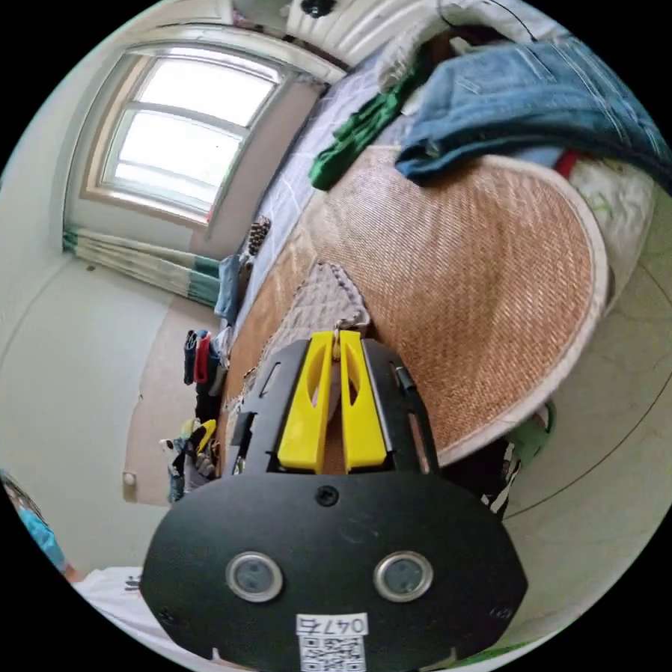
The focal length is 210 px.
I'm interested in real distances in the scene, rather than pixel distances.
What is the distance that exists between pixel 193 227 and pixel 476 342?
248.0 cm

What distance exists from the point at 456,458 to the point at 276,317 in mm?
491

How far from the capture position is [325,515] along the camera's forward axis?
0.04m

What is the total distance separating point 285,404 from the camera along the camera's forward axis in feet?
0.25

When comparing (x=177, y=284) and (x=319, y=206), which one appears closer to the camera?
(x=319, y=206)

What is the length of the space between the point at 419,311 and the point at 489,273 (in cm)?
7.1

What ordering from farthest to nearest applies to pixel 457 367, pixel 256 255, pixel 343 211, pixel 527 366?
1. pixel 256 255
2. pixel 343 211
3. pixel 457 367
4. pixel 527 366

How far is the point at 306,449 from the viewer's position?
0.204 feet

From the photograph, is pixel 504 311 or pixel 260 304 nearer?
pixel 504 311

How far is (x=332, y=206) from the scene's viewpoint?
0.41 meters

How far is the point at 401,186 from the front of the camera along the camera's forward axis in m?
0.24

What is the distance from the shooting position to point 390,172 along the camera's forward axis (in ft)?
0.88

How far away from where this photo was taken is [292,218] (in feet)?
2.23

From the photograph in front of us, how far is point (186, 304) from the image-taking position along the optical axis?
2001mm

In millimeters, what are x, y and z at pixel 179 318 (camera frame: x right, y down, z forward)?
(-1618, -184, 1843)

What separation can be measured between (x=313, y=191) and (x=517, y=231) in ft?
1.96

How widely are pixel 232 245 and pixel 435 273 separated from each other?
2.33 meters

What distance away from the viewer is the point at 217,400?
1.00 m

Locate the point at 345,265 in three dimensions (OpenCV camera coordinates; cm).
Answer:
(1.4, -10.8, 31.2)

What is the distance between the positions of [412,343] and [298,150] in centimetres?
173.8

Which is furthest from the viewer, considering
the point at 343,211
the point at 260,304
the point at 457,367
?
the point at 260,304

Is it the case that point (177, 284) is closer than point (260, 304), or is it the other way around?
point (260, 304)

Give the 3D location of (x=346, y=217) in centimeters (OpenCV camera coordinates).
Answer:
(1.7, -21.4, 34.6)
